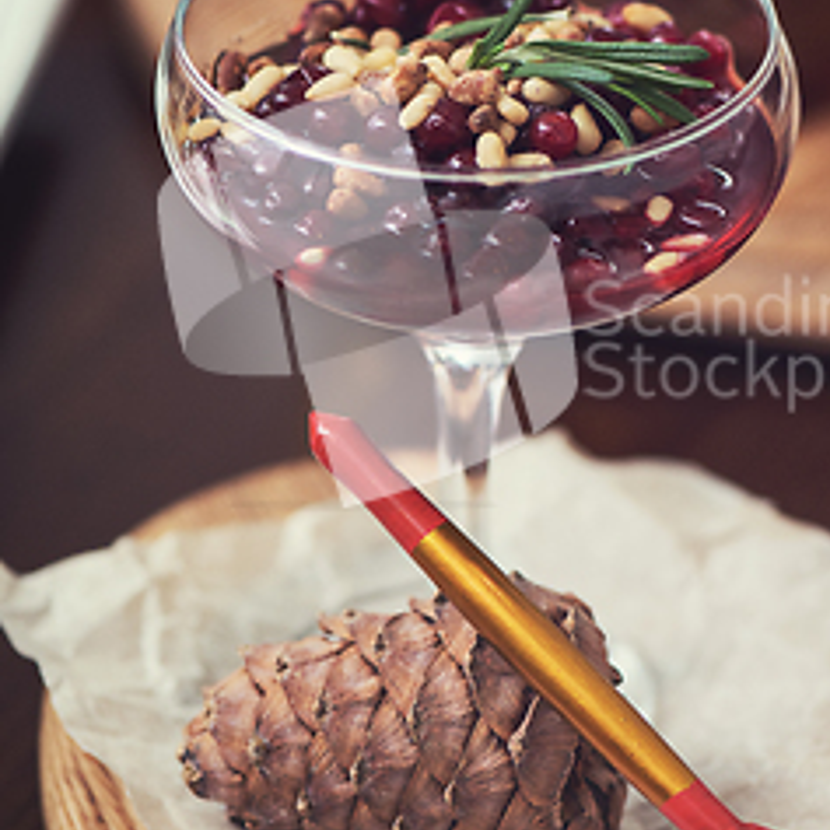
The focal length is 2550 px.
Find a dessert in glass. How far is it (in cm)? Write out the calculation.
Position in the image: (481, 117)
Edge pixels: (159, 110), (796, 124)
Span in pixels = √((796 - 159)² + (124 - 110)²) = 637 px
Real span ≈ 9.1 cm
Depth = focal length · real span / span in pixels = 2550 · 9.1 / 637 = 36.4 cm
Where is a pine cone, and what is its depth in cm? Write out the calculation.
Position in the image: (407, 740)
Edge pixels: (190, 723), (618, 775)
Span in pixels = √((618 - 190)² + (775 - 723)²) = 431 px
Real span ≈ 6.4 cm
Depth = focal length · real span / span in pixels = 2550 · 6.4 / 431 = 37.9 cm
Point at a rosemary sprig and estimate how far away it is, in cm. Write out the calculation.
Position in the image: (586, 61)
Edge pixels: (439, 29), (709, 85)
Span in pixels = √((709 - 439)² + (85 - 29)²) = 276 px
Real span ≈ 4.0 cm
Depth = focal length · real span / span in pixels = 2550 · 4.0 / 276 = 37.0 cm
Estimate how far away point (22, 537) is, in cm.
46.7
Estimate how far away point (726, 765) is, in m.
0.414
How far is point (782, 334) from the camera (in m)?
0.515
